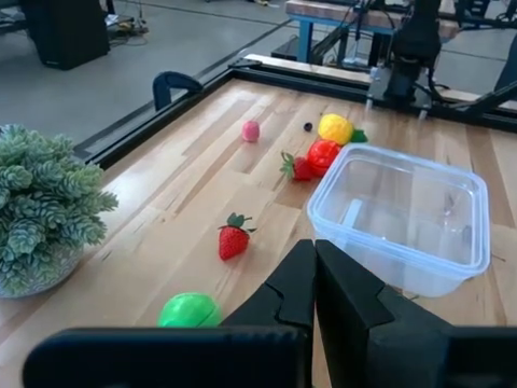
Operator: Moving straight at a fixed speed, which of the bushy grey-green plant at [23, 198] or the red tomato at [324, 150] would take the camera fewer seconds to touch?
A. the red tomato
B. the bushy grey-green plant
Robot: B
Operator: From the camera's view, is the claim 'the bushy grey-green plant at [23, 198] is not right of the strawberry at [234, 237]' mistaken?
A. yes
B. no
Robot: B
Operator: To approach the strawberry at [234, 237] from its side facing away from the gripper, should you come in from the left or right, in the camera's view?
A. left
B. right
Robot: A
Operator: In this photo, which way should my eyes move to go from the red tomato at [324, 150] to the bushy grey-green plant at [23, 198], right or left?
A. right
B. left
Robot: B
